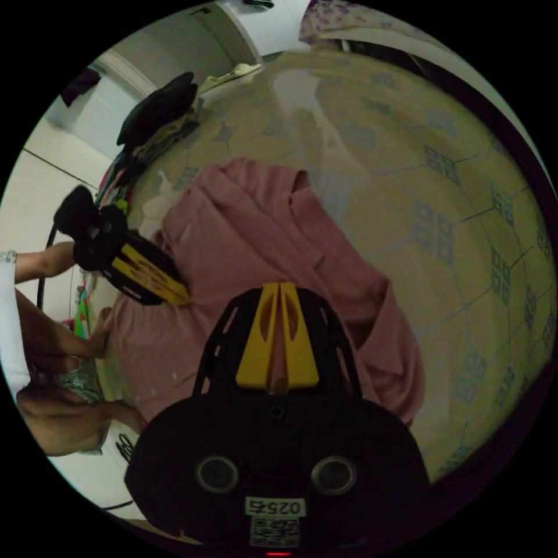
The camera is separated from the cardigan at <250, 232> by 20.7 cm.
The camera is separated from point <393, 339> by 13.8 cm.
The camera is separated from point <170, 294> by 19.8 cm.
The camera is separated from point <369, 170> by 18.6 cm.
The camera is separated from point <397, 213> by 16.8 cm.
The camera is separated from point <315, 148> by 21.7 cm.
